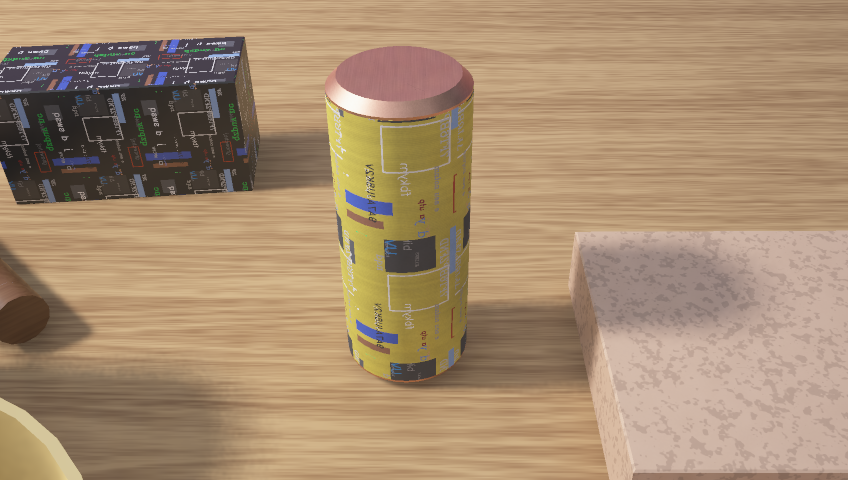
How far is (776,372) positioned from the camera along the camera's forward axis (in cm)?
30.0

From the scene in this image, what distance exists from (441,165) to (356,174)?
30 mm

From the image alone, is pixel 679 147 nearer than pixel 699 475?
No

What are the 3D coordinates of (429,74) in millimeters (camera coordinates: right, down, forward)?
(2, -58, 279)

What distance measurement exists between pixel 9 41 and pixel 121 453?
18.15 inches

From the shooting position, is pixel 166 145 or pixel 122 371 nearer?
pixel 122 371

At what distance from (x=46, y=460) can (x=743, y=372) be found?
0.238 metres

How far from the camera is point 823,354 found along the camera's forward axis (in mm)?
307

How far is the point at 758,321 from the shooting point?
12.69 inches

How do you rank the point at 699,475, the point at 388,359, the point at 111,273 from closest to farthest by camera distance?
1. the point at 699,475
2. the point at 388,359
3. the point at 111,273

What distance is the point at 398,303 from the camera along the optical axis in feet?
1.022

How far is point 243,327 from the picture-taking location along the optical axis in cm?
37.2

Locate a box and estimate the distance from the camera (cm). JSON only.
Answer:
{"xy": [127, 120], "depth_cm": 42.9}

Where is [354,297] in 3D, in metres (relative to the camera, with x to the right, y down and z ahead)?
(-0.028, 0.023, 0.322)

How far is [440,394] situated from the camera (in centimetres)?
33.8

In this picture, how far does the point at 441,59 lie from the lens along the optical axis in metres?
0.289

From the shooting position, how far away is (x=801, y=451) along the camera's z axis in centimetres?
27.1

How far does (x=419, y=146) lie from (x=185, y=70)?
0.216 metres
